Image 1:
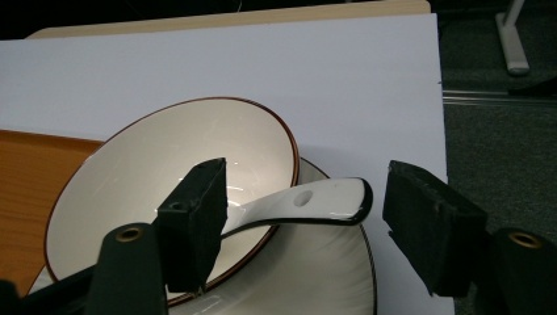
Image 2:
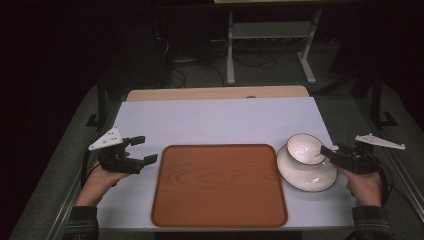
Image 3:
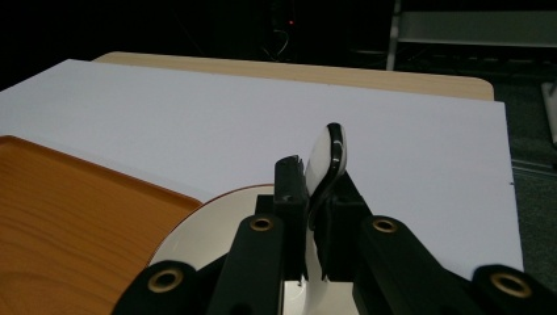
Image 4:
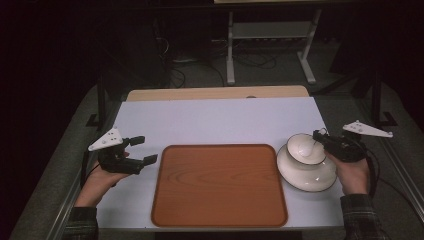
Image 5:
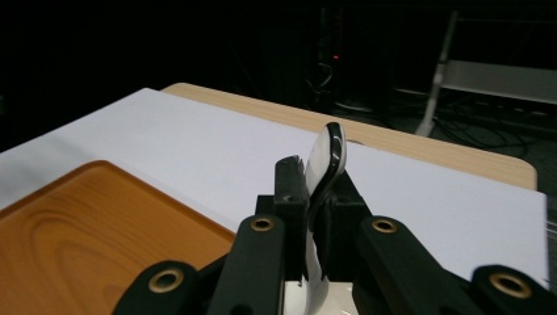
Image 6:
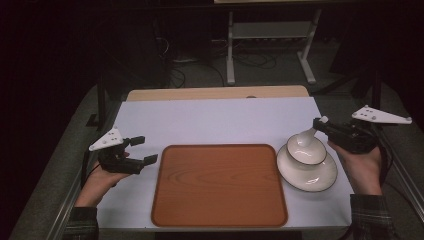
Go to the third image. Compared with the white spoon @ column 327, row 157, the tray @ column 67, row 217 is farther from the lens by 7.6 in.
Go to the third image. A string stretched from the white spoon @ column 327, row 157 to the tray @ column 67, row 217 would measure 11.6 in.
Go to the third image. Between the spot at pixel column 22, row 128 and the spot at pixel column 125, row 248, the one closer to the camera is the spot at pixel column 125, row 248.
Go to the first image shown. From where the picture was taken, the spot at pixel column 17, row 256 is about 8.2 in away.
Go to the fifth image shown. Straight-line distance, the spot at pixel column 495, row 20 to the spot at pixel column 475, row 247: 68.2 in.
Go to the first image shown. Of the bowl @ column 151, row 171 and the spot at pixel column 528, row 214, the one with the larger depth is the spot at pixel column 528, row 214.
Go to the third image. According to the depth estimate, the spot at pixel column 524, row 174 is 43.5 in from the camera.
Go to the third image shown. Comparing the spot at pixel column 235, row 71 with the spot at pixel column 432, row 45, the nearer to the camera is the spot at pixel column 235, row 71.
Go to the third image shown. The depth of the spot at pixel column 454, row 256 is 7.6 in.
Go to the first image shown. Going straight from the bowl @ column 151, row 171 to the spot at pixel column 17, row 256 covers 5.5 in.
